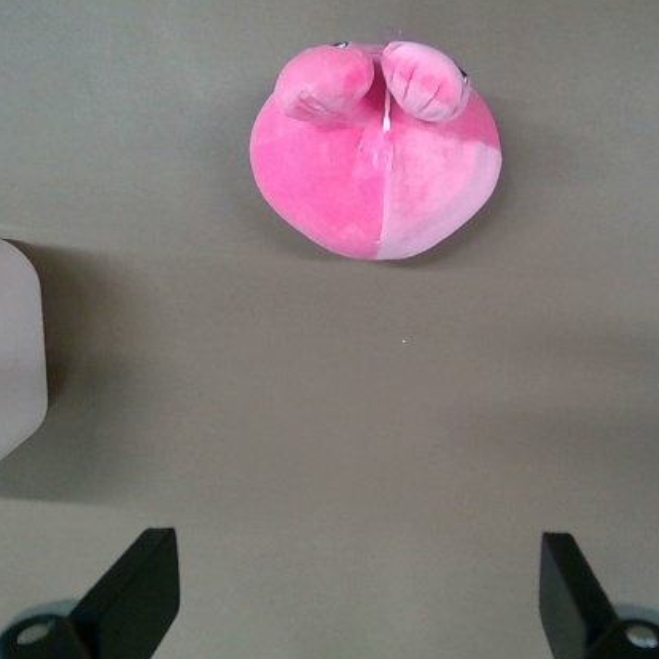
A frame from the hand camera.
The up/down offset of the plush seen at column 376, row 150 from the tool axis, in the gripper's frame, is 14.2 cm up.
Seen from the camera, the plush seen at column 376, row 150 lies at a depth of 39.0 cm.
